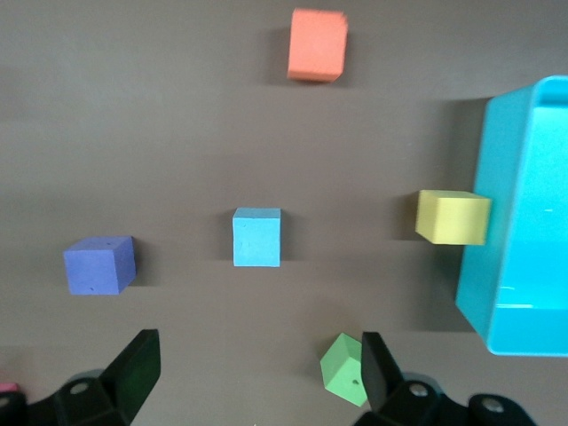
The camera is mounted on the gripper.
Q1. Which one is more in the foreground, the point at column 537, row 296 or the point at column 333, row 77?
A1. The point at column 333, row 77 is closer to the camera.

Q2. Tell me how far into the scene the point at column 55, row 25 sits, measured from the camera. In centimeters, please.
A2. Depth: 41.5 cm.

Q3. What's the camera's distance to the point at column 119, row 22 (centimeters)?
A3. That's 41.6 cm.

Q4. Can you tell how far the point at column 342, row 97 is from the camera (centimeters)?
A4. Depth: 44.2 cm.

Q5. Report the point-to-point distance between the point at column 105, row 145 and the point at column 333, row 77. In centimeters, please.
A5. My estimate is 30.6 cm.

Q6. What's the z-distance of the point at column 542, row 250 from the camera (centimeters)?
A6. Around 49.4 cm.

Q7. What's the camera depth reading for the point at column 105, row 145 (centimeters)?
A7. It's 45.0 cm away.

